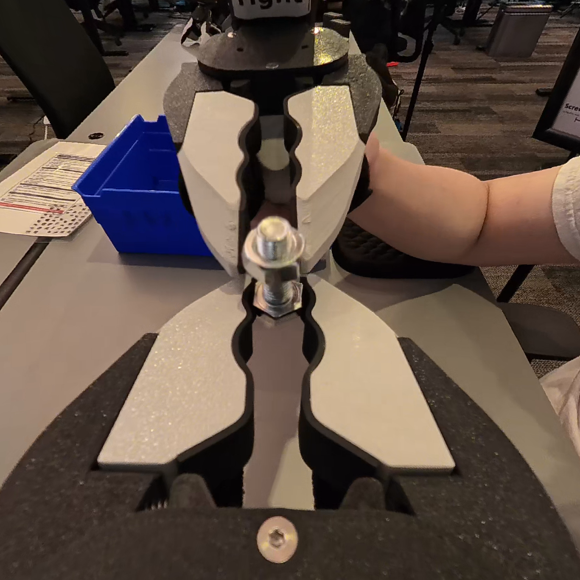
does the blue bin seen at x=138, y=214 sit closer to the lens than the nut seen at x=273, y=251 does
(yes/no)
No.
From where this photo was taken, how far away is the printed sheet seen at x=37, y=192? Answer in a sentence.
I'd estimate 21.7 inches.
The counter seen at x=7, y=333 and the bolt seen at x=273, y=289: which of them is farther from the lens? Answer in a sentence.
The counter is further.
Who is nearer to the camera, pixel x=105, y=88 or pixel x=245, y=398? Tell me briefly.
Pixel x=245, y=398, it seems.
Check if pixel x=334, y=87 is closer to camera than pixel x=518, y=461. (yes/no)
No.
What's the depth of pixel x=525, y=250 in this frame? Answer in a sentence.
I'd estimate 13.7 inches.
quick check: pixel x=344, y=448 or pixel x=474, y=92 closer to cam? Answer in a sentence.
Pixel x=344, y=448 is the nearer one.
